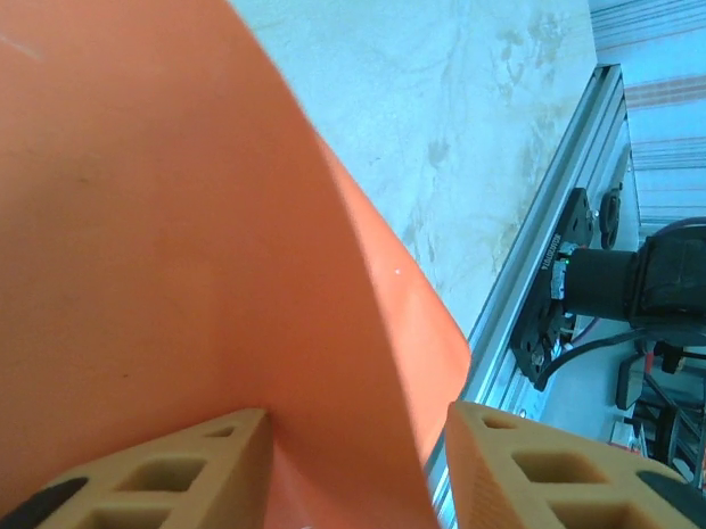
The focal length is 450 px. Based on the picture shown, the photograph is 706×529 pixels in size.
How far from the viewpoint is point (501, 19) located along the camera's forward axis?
1.018ft

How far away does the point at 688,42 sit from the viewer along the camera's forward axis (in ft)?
1.623

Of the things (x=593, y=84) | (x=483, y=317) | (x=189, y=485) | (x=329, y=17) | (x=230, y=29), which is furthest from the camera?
(x=593, y=84)

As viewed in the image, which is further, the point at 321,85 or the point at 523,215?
the point at 523,215

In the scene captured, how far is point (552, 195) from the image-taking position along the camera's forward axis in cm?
41.3

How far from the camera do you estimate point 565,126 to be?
1.391 feet

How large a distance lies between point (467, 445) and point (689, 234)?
35.2 centimetres

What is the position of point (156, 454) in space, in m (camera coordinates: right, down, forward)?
(-0.032, 0.031, 0.072)

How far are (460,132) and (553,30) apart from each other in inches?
7.48

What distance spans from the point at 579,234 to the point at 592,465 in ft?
1.437

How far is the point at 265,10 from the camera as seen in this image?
0.169m

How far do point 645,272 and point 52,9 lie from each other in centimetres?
39.6

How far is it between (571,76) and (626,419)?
1.990ft

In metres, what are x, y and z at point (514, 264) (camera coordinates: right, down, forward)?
(0.132, 0.000, 0.362)

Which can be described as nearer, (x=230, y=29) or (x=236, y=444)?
(x=236, y=444)

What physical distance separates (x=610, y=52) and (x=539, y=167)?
0.917ft

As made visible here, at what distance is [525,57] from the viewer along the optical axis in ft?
1.131

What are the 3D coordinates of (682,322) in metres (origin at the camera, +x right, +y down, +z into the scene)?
(0.242, 0.043, 0.324)

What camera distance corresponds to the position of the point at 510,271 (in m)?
0.359

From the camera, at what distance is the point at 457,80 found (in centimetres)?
27.4

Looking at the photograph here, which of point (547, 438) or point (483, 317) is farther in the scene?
point (483, 317)

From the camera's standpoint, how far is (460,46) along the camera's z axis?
27.4 centimetres

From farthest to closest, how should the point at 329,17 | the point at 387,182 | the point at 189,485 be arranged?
the point at 387,182 > the point at 329,17 > the point at 189,485
